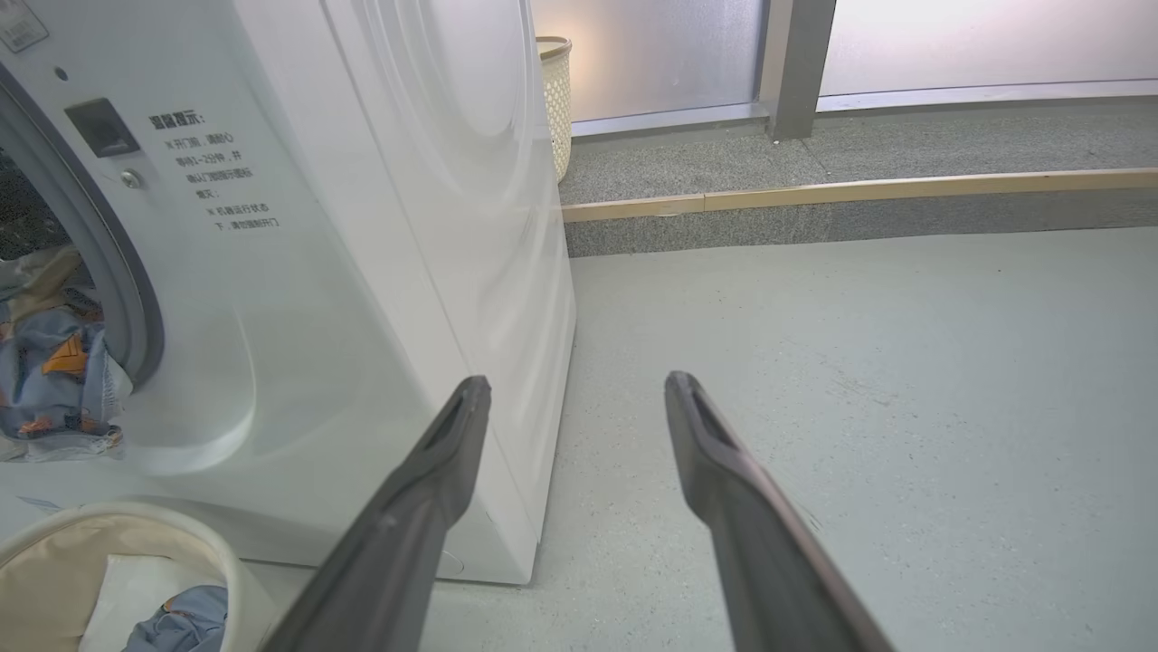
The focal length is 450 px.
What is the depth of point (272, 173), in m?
0.164
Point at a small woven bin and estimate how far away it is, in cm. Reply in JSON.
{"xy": [553, 43], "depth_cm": 76.1}
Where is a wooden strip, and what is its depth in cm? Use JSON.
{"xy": [677, 205], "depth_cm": 85.6}
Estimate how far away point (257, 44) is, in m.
0.140
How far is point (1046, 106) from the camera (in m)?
0.918
